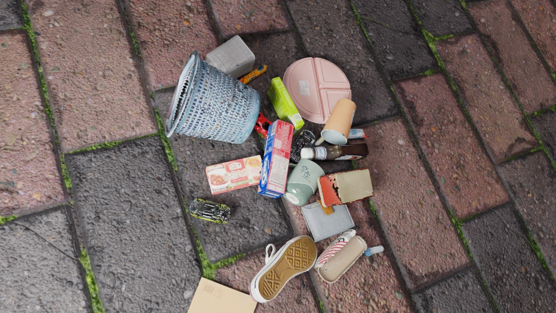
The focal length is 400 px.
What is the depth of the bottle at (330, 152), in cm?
112.9
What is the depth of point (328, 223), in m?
1.068
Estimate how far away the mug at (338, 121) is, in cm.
115.9
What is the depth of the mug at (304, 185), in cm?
107.8
